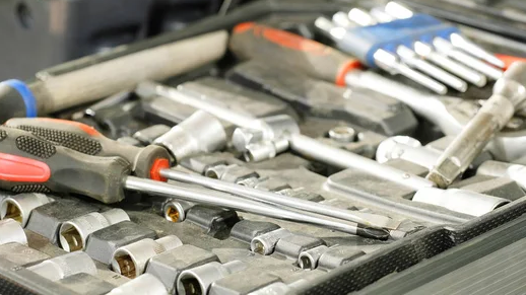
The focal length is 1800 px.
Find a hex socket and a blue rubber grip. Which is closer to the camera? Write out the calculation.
Hex socket: at (141, 254), depth ~ 84.8 cm
Blue rubber grip: at (393, 35), depth ~ 108.2 cm
Comparison: 84.8 < 108.2
Closer to the camera: hex socket
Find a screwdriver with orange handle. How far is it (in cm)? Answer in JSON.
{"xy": [87, 175], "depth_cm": 89.8}
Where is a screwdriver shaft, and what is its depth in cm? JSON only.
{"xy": [244, 205], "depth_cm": 87.5}
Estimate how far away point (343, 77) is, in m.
1.073
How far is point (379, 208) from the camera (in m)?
0.898
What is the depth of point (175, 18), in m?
1.197
